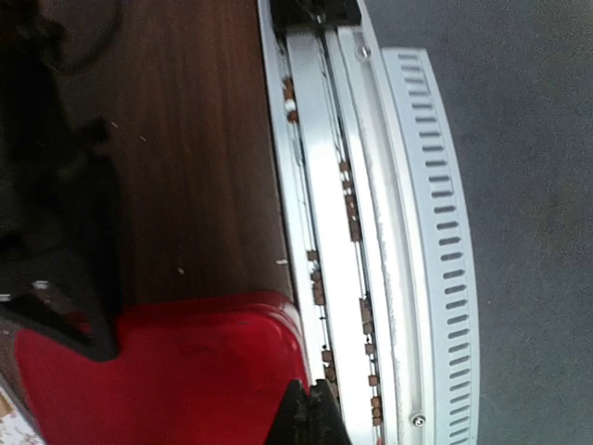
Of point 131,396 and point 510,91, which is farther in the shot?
point 510,91

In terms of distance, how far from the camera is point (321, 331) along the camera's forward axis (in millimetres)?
200

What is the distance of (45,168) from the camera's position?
0.072m

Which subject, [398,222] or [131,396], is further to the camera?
[398,222]

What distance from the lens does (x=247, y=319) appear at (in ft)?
0.429

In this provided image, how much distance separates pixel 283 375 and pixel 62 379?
0.130 metres

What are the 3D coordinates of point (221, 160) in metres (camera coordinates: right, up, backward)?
(-0.056, 0.048, -0.202)

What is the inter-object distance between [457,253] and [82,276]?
216 mm

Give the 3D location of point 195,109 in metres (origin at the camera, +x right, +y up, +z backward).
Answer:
(-0.078, 0.087, -0.204)

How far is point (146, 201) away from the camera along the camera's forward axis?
199 mm

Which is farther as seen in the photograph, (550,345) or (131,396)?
(550,345)

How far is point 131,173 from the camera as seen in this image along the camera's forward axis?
199mm

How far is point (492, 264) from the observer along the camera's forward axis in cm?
20.2

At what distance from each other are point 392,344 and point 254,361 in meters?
0.108

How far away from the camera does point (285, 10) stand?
0.650 ft

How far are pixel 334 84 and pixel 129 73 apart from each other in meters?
0.165

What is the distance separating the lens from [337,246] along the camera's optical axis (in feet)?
0.662
